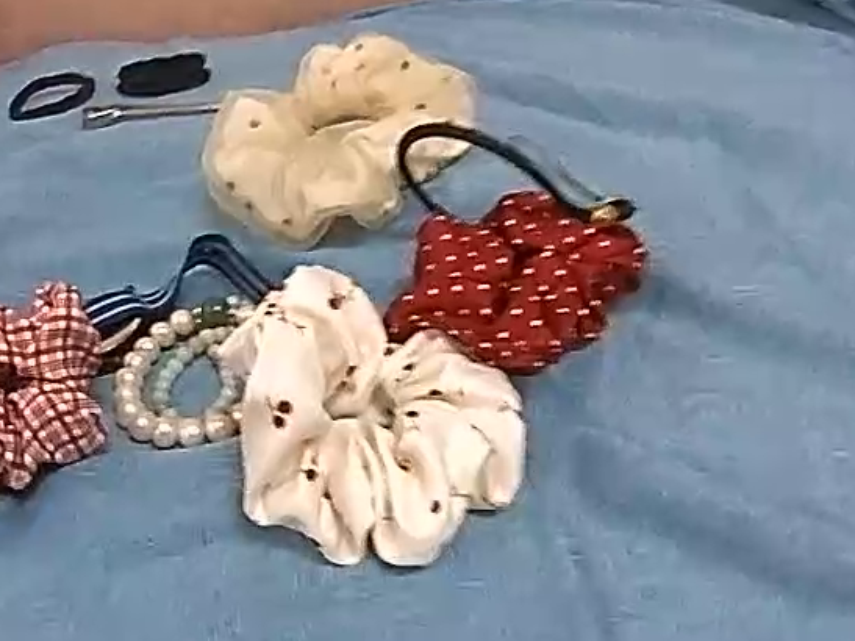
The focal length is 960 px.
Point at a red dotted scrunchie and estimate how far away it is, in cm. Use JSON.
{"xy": [529, 285], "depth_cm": 29.1}
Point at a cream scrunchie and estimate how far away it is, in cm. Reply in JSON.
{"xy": [302, 157], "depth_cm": 36.8}
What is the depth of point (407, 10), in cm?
59.3
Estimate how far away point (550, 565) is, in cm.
24.8
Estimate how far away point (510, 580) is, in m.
0.246
